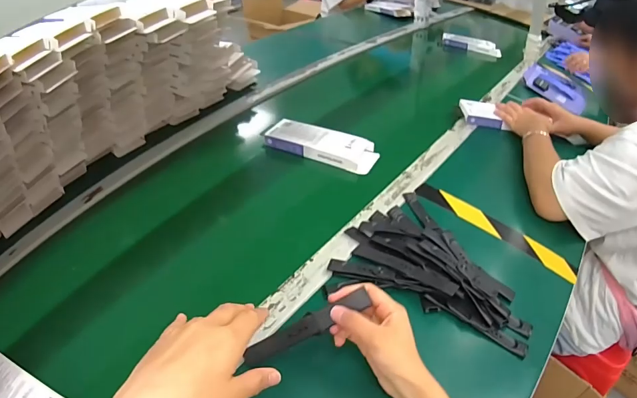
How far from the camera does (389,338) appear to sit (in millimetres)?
369

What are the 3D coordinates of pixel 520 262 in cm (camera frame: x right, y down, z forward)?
(30.5, 8.0, 56.1)

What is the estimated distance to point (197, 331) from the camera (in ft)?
0.844

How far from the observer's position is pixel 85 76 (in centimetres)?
63.9

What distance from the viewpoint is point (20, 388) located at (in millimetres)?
358

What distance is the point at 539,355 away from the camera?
0.441 meters

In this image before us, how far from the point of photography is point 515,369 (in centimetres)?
42.9

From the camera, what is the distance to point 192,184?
30.04 inches

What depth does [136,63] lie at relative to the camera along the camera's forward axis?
2.400 feet

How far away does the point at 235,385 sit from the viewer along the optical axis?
24.0 centimetres
